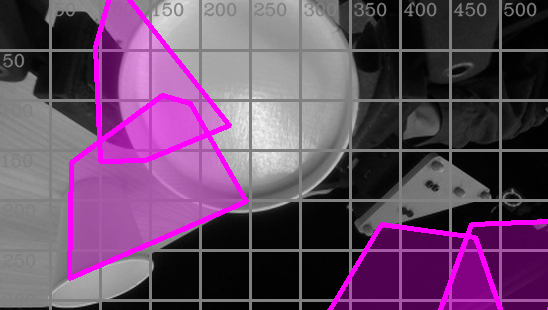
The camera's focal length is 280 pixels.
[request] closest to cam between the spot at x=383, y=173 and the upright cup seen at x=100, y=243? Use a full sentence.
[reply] Between the spot at x=383, y=173 and the upright cup seen at x=100, y=243, the one more in the foreground is the spot at x=383, y=173.
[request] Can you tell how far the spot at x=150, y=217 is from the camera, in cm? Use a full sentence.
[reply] In this image, the depth of the spot at x=150, y=217 is roughly 41.3 centimetres.
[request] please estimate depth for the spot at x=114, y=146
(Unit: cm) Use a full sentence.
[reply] In camera coordinates, the spot at x=114, y=146 has a depth of 28.6 centimetres.
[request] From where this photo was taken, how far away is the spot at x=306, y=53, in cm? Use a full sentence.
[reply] From the viewpoint of this photo, the spot at x=306, y=53 is 7.2 centimetres away.
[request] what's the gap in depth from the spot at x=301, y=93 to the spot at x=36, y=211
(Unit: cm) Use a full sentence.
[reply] The spot at x=36, y=211 is more remote from the camera than the spot at x=301, y=93 by 22.8 centimetres.
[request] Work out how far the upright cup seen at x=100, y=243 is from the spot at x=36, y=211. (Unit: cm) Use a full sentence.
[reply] distance from the upright cup seen at x=100, y=243 to the spot at x=36, y=211 is roughly 11.4 centimetres
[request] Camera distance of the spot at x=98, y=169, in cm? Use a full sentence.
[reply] The spot at x=98, y=169 has a depth from the camera of 30.1 centimetres.
